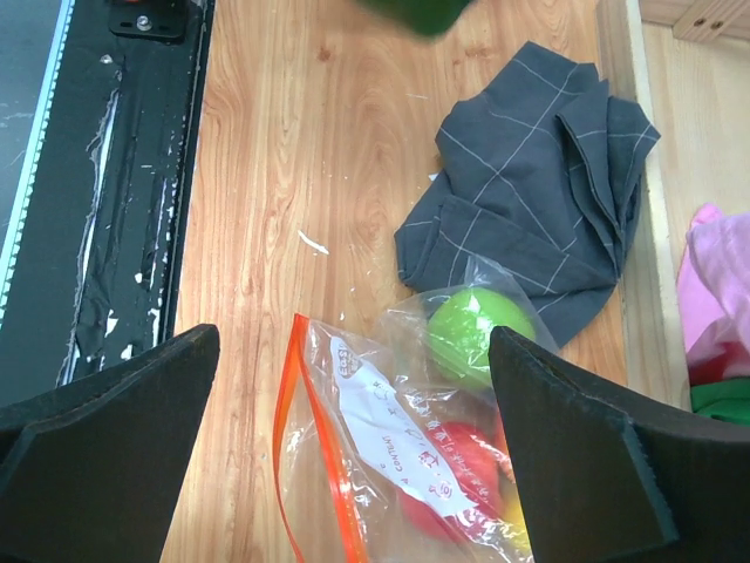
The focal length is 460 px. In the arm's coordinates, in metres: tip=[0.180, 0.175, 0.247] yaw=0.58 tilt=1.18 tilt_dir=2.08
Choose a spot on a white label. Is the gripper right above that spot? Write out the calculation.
White label: pixel (391, 445)
Going straight down, the gripper lands at: (321, 382)
Error right in the picture: about 0.044 m
Error up in the picture: about -0.039 m
Picture right, in the arm's axes = (cos(yaw), sin(yaw)) = (cos(0.58), sin(0.58)) = (0.836, 0.548)
Picture up, in the arm's axes = (-sin(yaw), cos(yaw)) = (-0.548, 0.836)
Move = error right * picture right + error up * picture up = 0.044 * (0.836, 0.548) + (-0.039) * (-0.548, 0.836) = (0.058, -0.008) m
New position = tip + move = (0.180, 0.175) + (0.058, -0.008) = (0.238, 0.167) m
Length of the move = sqrt(0.058^2 + (-0.008)^2) = 0.059 m
Lined up (within 0.02 m)? 0.059 >= 0.02, so no
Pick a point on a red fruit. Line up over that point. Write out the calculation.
Red fruit: pixel (466, 450)
Going straight down, the gripper lands at: (321, 382)
Error right in the picture: about 0.091 m
Error up in the picture: about -0.043 m
Picture right, in the arm's axes = (cos(yaw), sin(yaw)) = (cos(0.58), sin(0.58)) = (0.836, 0.548)
Picture up, in the arm's axes = (-sin(yaw), cos(yaw)) = (-0.548, 0.836)
Move = error right * picture right + error up * picture up = 0.091 * (0.836, 0.548) + (-0.043) * (-0.548, 0.836) = (0.100, 0.014) m
New position = tip + move = (0.180, 0.175) + (0.100, 0.014) = (0.280, 0.189) m
Length of the move = sqrt(0.100^2 + 0.014^2) = 0.101 m
Lined up before the move (within 0.02 m)? 0.101 >= 0.02, so no
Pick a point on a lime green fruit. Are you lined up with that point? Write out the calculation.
Lime green fruit: pixel (459, 329)
Going straight down, the gripper lands at: (321, 382)
Error right in the picture: about 0.097 m
Error up in the picture: about 0.038 m
Picture right, in the arm's axes = (cos(yaw), sin(yaw)) = (cos(0.58), sin(0.58)) = (0.836, 0.548)
Picture up, in the arm's axes = (-sin(yaw), cos(yaw)) = (-0.548, 0.836)
Move = error right * picture right + error up * picture up = 0.097 * (0.836, 0.548) + 0.038 * (-0.548, 0.836) = (0.060, 0.085) m
New position = tip + move = (0.180, 0.175) + (0.060, 0.085) = (0.240, 0.260) m
Length of the move = sqrt(0.060^2 + 0.085^2) = 0.104 m
Lined up (within 0.02 m)? 0.104 >= 0.02, so no
